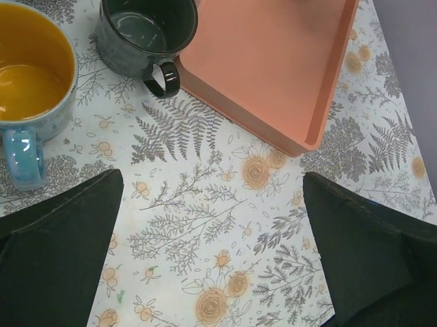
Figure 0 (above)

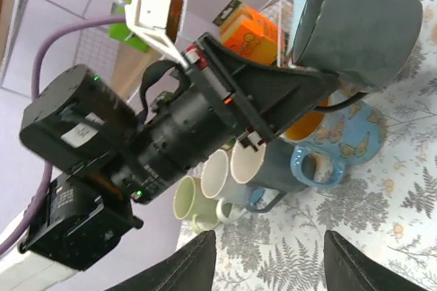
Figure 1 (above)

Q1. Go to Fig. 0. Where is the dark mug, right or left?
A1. Left

